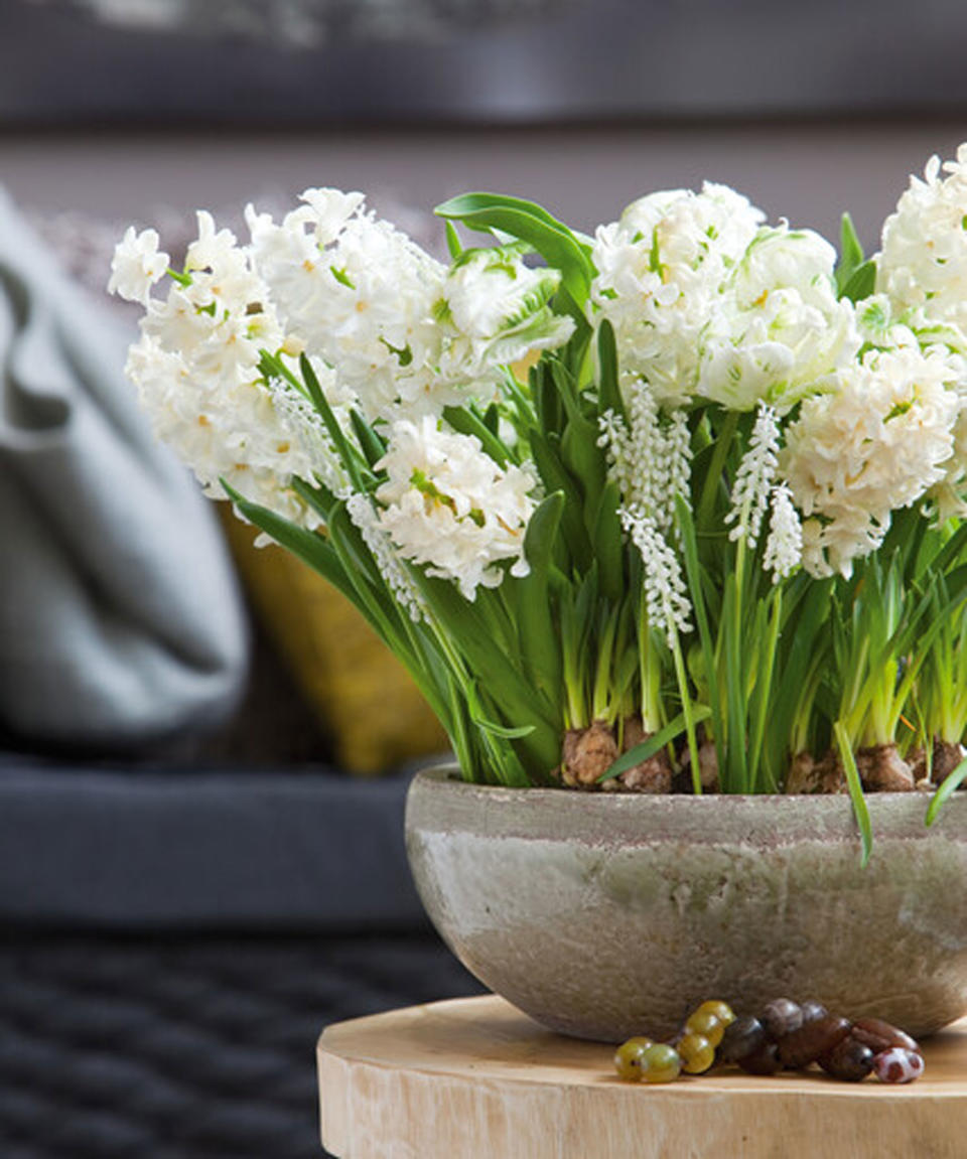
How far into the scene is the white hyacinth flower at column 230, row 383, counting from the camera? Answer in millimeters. Approximately 1191 mm.
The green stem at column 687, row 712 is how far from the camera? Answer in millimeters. Approximately 1154 mm.
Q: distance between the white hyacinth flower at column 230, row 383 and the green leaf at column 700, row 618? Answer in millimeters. Approximately 230 mm.
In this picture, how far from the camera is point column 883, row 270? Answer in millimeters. Approximately 1195 mm.
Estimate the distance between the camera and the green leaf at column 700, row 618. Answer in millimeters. Approximately 1153 mm.
